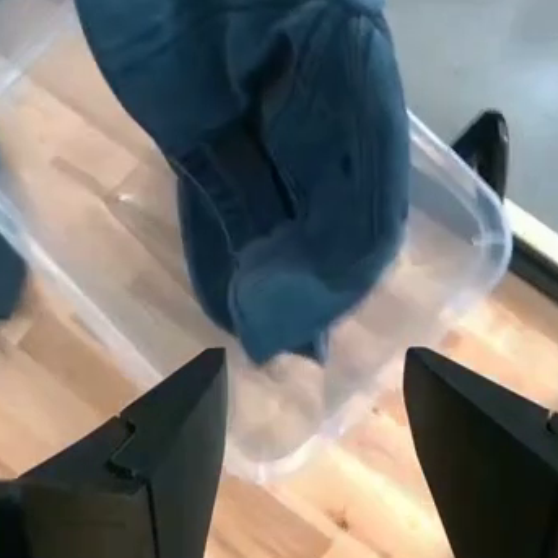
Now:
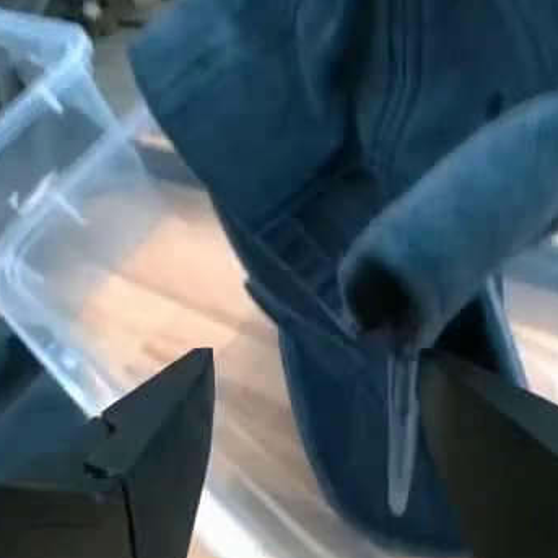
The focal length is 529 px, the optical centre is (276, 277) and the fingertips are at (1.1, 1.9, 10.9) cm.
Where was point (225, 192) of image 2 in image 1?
[153, 129]
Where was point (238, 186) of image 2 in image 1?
[164, 126]
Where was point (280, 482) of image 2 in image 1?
[165, 286]
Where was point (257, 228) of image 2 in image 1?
[176, 152]
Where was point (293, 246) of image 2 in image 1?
[201, 165]
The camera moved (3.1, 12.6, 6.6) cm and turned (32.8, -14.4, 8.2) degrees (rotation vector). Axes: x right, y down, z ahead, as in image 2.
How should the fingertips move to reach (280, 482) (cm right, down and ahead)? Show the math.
Match in image 1: (165, 286)
Lens distortion: small
Corrected for the turn = (165, 286) rotated by (-32.8, 14.4, -8.2) degrees = (322, 637)
Disparity in y = 637 − 482 = 155 px
Pixels from centre = 637 − 277 = 360 px
Depth = (focal length × move down − pixels from centre × move ahead) ÷ disparity = (529 × 12.6 − 360 × 6.6) ÷ 155 = (6665.4 − 2376) ÷ 155 = 4289.4 ÷ 155 = 27.7 cm
Right of the camera = (x − centre x) × depth ÷ focal length = (280 − 276) × 27.7 ÷ 529 = 0.2 cm
Down from the camera = (y − centre y) × depth ÷ focal length = (482 − 277) × 27.7 ÷ 529 = 10.7 cm
Offset = (right, down, depth) − fingertips = (0.2, 10.7, 27.7) − (1.1, 1.9, 10.9) = (-0.9, 8.8, 16.8) cm
Between the fingers? no
